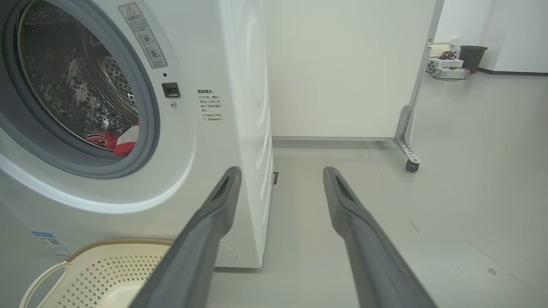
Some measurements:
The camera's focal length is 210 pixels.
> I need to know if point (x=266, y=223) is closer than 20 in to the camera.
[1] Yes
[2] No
2
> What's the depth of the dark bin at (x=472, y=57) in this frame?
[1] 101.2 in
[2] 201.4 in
1
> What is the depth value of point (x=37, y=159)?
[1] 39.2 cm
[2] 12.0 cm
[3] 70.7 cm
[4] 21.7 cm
1
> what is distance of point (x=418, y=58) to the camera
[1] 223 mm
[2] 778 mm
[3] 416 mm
2
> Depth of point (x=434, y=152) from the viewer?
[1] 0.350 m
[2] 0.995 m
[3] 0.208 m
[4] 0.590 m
2
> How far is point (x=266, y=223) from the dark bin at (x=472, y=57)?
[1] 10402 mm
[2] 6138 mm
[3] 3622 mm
3
